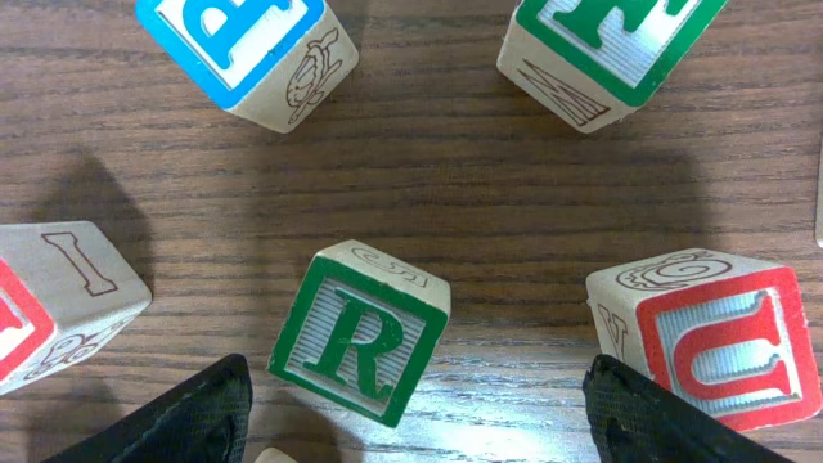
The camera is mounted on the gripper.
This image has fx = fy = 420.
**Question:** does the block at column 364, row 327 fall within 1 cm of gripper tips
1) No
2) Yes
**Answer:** 1) No

